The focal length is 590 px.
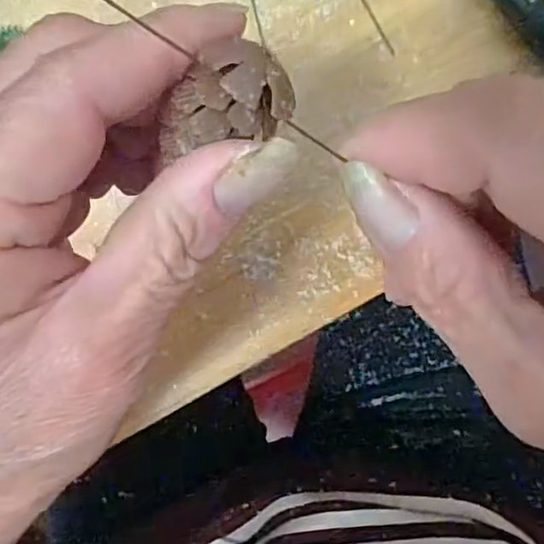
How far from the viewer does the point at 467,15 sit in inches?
9.67

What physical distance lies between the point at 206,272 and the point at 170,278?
0.128m

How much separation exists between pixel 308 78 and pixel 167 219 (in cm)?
15.1

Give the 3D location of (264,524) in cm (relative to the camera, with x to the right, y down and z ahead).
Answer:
(-0.5, 13.2, 32.1)

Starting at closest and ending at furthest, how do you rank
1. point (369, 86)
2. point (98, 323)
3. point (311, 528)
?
point (98, 323), point (369, 86), point (311, 528)

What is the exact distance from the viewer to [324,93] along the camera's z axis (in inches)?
9.62

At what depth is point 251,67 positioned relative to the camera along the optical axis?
0.112m

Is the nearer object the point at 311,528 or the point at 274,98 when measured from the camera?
the point at 274,98

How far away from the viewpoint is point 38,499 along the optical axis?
133 millimetres

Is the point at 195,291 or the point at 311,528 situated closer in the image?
the point at 195,291

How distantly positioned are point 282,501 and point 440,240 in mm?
244

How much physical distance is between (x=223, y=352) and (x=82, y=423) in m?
0.129

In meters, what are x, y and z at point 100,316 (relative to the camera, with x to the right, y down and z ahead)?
(-0.034, 0.009, 0.114)

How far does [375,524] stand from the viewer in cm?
32.3

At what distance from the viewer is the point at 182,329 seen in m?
0.248

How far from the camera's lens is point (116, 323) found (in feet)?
0.378

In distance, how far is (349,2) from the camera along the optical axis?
0.814ft

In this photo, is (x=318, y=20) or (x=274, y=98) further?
(x=318, y=20)

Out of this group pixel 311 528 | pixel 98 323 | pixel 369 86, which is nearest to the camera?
pixel 98 323

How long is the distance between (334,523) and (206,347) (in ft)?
0.440

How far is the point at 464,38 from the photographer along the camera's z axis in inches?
9.68

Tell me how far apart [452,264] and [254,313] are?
0.135 metres

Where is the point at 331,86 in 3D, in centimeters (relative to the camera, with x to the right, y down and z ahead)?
(2.5, -7.7, 24.5)
